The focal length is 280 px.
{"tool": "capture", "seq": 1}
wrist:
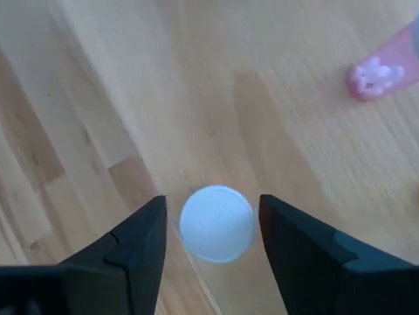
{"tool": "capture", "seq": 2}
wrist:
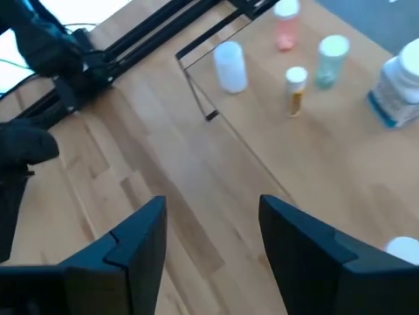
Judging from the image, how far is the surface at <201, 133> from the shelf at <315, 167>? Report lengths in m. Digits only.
0.254
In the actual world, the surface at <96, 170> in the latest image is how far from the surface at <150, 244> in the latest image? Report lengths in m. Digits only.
0.516
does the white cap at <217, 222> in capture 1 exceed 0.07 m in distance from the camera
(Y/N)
Y.
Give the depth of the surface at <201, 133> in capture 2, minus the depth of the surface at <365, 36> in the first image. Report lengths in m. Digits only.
0.366
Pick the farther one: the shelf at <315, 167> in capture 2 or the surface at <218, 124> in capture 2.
surface at <218, 124> in capture 2
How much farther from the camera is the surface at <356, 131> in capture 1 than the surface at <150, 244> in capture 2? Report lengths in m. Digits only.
0.084
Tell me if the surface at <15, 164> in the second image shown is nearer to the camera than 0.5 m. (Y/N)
Y.
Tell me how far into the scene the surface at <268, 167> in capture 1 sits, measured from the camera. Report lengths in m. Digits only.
0.159
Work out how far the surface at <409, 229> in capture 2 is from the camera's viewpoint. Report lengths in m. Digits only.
0.277
